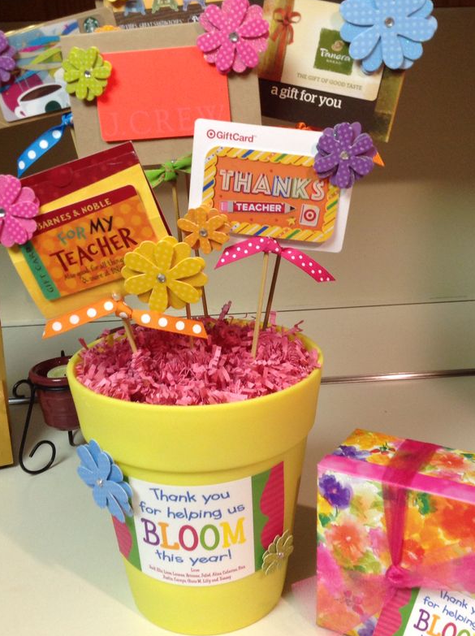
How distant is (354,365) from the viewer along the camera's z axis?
1223mm

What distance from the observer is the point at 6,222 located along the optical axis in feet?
2.02

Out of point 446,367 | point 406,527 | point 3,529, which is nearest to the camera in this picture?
point 406,527

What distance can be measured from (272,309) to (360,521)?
25.8 inches

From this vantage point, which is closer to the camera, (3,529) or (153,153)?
(153,153)

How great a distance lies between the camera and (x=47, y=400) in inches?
39.0

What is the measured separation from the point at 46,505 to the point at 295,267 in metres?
0.56

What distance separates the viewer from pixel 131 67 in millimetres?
646

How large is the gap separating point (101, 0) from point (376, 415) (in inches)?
26.6

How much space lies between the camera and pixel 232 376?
0.65m

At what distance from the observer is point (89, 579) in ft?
2.48

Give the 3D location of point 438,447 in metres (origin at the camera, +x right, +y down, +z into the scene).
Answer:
(0.19, 0.12, 0.67)

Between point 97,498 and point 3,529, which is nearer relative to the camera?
point 97,498

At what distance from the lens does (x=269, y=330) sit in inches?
29.0

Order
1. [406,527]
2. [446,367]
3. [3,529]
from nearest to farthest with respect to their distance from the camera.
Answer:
[406,527], [3,529], [446,367]

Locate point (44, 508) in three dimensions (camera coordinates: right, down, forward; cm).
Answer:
(-23, 23, 89)

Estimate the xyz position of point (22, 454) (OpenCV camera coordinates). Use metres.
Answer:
(-0.29, 0.18, 1.00)

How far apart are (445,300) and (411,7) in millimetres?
703

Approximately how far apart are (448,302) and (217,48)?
2.45 feet

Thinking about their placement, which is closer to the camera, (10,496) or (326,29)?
(326,29)

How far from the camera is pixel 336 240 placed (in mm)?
664

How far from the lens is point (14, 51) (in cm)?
66

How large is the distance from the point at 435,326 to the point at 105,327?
0.55 metres
